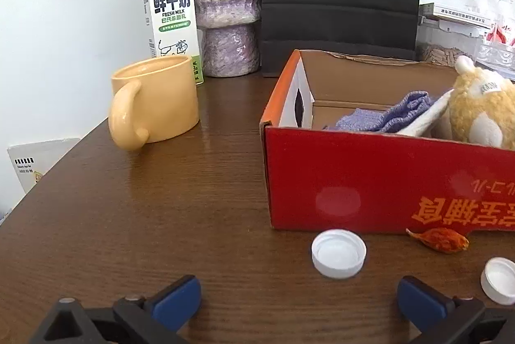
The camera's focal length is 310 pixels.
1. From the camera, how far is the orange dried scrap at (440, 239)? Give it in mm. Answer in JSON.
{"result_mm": 173}
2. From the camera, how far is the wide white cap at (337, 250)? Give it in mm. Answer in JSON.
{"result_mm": 167}
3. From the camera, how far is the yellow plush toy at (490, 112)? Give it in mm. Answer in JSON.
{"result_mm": 135}
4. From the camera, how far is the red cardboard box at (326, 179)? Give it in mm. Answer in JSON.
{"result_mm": 162}
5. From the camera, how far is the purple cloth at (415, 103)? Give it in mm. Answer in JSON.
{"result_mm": 198}
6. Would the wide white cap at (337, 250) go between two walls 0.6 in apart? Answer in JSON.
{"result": false}
